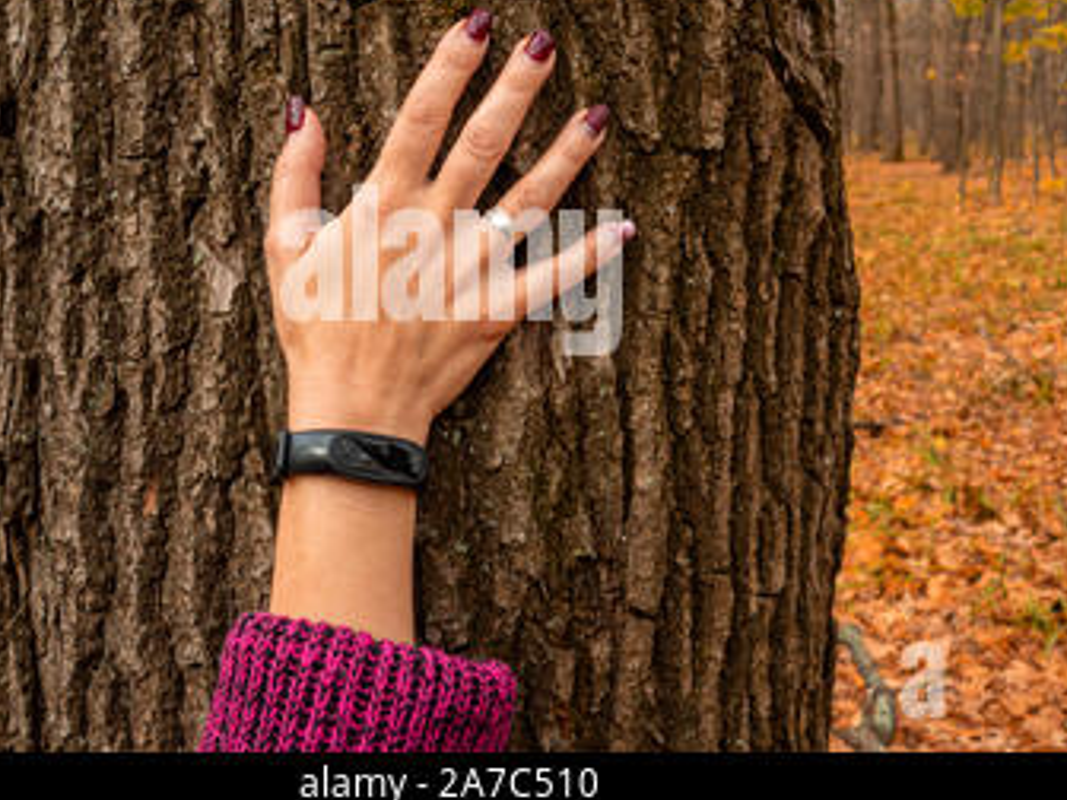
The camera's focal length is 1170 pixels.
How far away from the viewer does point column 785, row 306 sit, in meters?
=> approximately 0.535 m
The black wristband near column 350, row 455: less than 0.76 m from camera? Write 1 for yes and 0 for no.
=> 1
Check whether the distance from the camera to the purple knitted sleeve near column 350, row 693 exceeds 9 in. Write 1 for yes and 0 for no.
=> 1
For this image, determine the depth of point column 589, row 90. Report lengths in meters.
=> approximately 0.494 m
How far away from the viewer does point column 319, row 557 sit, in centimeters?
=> approximately 46.5 cm
